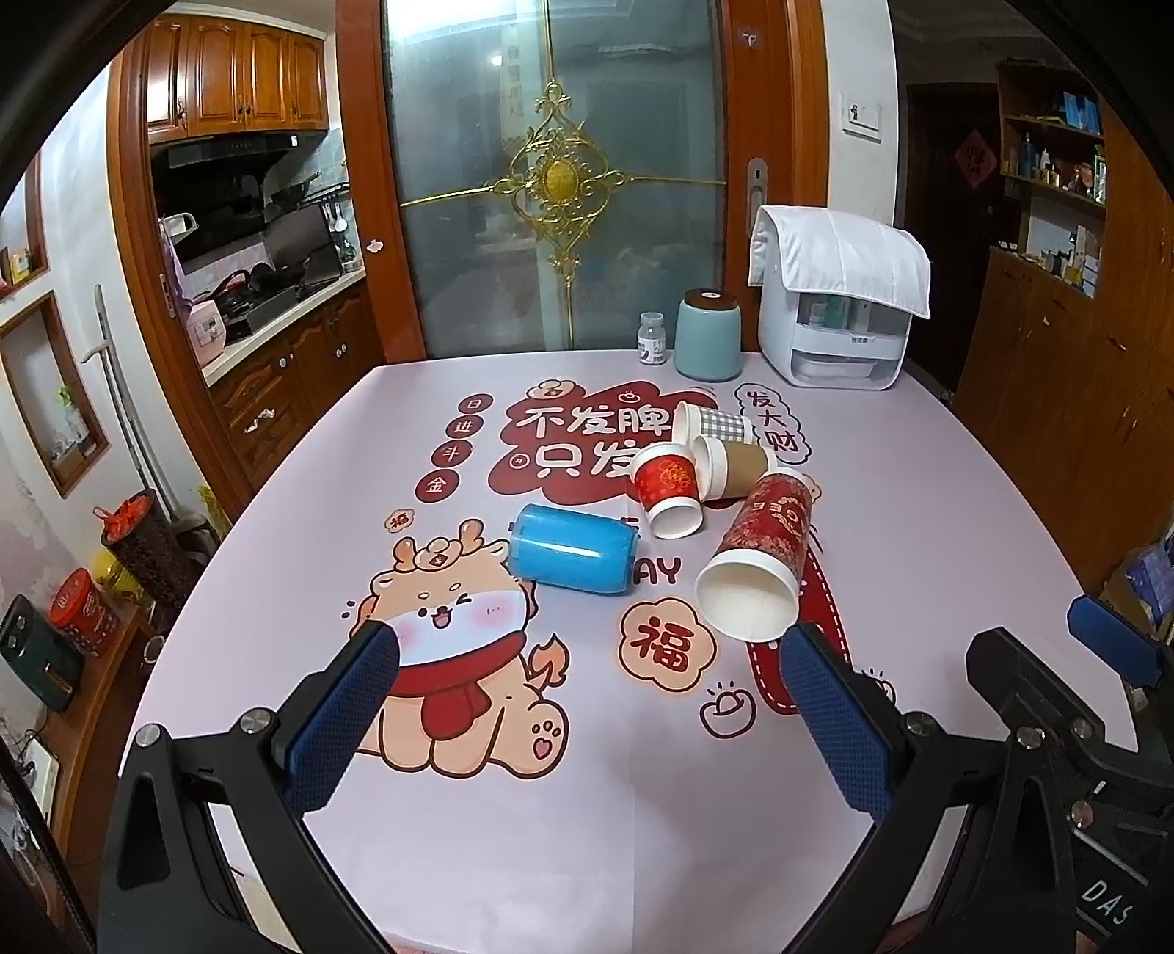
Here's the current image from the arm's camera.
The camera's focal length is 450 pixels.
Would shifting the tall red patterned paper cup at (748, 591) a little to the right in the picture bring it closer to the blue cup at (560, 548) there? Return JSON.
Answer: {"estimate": "no"}
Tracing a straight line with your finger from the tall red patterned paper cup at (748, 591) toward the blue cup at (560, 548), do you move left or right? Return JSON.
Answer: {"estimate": "left"}
